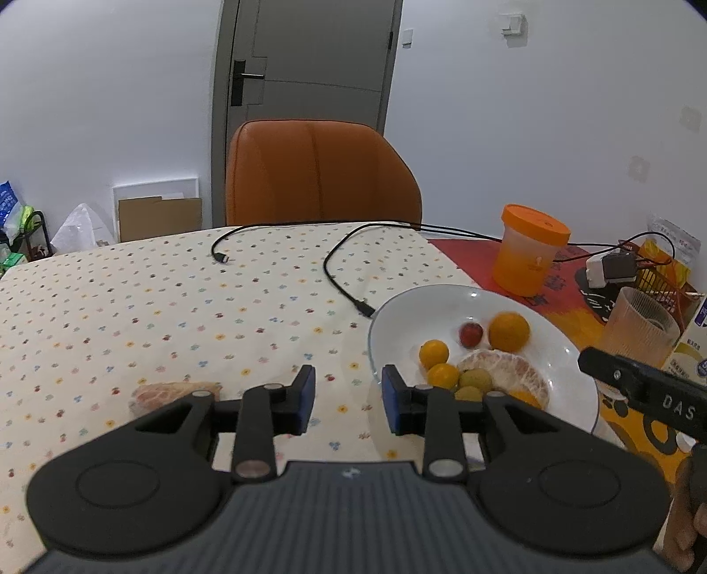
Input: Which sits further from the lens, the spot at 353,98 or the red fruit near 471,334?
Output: The spot at 353,98.
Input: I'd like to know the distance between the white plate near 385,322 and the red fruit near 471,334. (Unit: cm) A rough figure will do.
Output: 9 cm.
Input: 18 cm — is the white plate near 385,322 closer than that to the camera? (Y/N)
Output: N.
